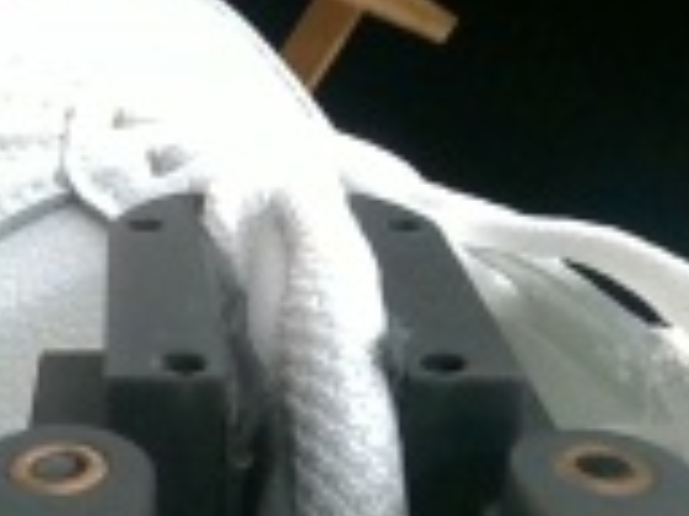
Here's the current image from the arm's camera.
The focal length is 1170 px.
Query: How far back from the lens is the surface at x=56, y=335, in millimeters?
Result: 126
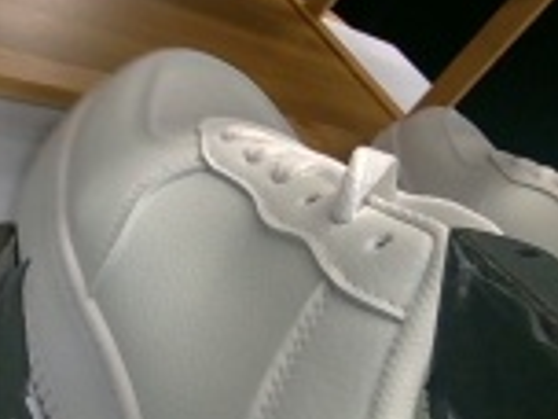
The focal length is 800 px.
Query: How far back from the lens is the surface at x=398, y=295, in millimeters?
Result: 167
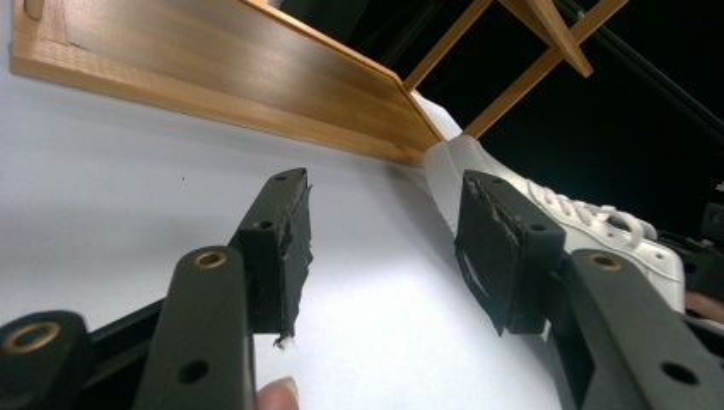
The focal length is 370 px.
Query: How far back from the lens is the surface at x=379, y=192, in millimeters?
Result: 323
